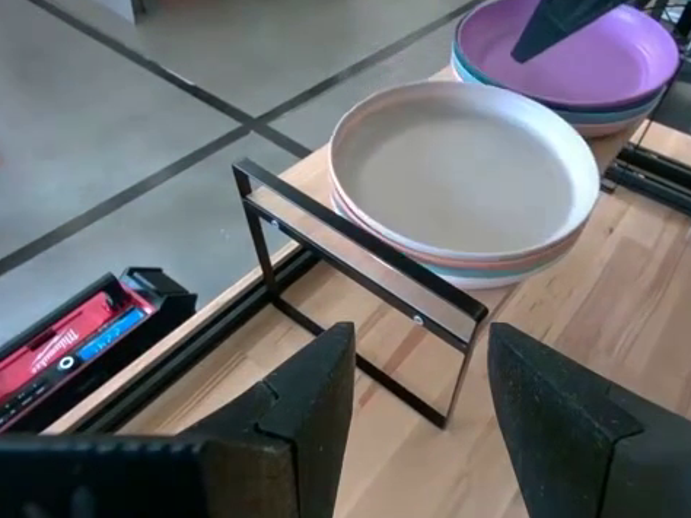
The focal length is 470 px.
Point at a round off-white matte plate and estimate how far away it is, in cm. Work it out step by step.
Pixel: (464, 172)
Endpoints: (331, 170), (596, 170)
Size in the image = 596 − 331 = 265 px
Actual size ≈ 18.3 cm
Depth = focal length × actual size / size in the image = 470 × 18.3 / 265 = 32.5 cm
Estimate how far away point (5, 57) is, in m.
2.512
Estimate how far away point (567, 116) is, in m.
0.382
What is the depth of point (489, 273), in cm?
27.9
